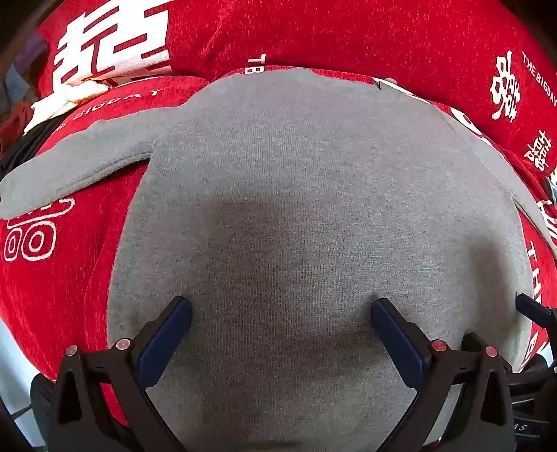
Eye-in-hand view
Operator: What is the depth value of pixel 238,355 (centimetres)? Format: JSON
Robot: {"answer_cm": 9.8}
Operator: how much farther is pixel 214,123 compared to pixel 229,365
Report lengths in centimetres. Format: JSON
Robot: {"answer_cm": 7.0}
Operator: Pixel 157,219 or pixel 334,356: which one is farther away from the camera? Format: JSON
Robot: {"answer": "pixel 157,219"}
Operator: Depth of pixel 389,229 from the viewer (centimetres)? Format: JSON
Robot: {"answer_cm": 12.7}
